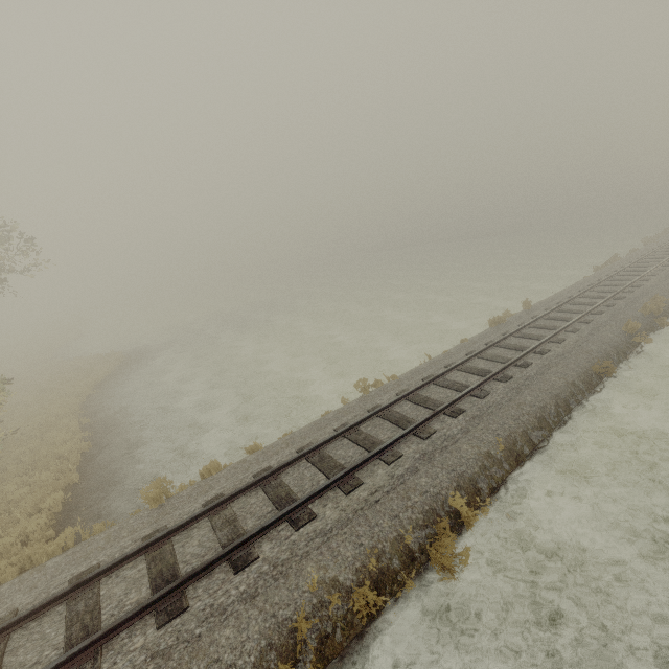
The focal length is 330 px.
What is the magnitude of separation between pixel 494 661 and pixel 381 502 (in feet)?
10.3

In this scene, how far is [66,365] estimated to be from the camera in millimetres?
26297

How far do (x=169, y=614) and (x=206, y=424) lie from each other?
8984 millimetres

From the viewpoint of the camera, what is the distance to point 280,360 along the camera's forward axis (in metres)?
21.2

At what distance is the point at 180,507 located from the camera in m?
8.87

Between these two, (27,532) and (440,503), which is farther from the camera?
(27,532)

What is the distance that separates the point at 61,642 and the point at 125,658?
1.48 m

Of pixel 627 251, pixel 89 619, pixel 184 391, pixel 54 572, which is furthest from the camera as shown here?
pixel 627 251

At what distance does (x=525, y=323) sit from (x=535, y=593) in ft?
40.5

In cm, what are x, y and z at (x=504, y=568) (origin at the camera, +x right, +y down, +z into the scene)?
(348, 478, 685)

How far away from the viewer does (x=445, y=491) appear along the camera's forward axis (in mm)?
7867

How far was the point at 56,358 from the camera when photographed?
32500mm

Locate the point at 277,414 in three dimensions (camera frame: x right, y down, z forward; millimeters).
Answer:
(-2478, 3478, 14547)

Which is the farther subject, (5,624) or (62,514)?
(62,514)

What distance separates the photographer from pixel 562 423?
1026cm

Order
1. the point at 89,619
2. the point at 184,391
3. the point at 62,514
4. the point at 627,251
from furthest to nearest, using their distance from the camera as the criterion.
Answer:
the point at 627,251 > the point at 184,391 > the point at 62,514 > the point at 89,619

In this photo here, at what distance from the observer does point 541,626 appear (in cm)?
580

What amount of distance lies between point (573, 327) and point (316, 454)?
13.0 meters

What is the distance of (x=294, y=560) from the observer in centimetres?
675

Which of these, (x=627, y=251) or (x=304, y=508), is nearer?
(x=304, y=508)

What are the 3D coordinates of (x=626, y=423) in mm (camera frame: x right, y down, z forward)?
(9157, 2801, 10484)
